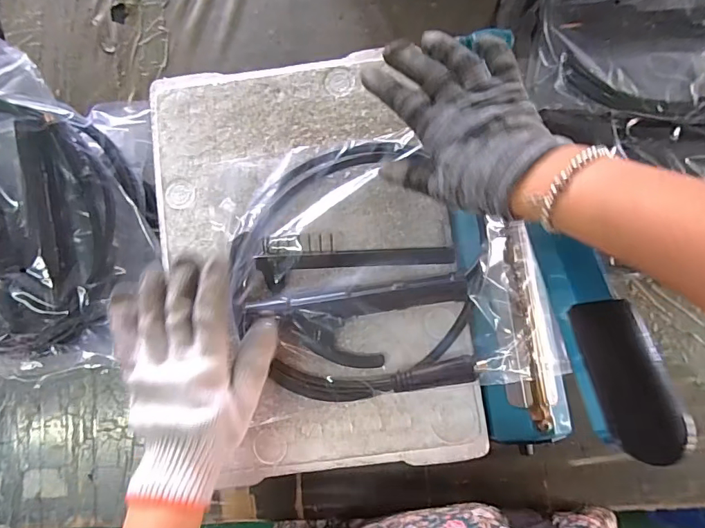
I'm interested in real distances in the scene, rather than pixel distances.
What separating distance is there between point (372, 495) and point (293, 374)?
17.3cm

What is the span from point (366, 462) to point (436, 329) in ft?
0.451

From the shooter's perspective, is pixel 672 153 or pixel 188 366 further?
pixel 672 153

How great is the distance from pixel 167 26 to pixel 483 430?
55.9 cm

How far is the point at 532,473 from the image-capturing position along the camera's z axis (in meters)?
0.476

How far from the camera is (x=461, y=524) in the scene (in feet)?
1.120

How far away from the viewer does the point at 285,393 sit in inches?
16.29

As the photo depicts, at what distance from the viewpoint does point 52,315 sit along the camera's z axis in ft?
1.328

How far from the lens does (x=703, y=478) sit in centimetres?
48.5

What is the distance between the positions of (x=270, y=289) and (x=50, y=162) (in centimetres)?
24.9

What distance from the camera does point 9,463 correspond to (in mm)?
446

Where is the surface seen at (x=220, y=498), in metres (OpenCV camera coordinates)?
(-0.138, 0.245, 0.457)

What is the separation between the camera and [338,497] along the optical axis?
1.526ft

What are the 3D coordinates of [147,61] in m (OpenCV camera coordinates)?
(-0.242, -0.239, 0.509)

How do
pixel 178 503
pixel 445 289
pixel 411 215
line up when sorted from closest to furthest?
1. pixel 178 503
2. pixel 445 289
3. pixel 411 215

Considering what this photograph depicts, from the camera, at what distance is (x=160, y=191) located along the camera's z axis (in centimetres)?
43.1

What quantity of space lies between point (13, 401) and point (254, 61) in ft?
1.508

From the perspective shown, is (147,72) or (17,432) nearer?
(17,432)

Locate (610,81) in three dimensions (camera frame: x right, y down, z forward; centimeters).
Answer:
(26.3, -18.8, 48.5)

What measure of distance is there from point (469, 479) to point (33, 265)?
0.482 meters

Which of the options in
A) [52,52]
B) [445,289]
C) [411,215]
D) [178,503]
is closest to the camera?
[178,503]

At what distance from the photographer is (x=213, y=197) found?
0.431 metres
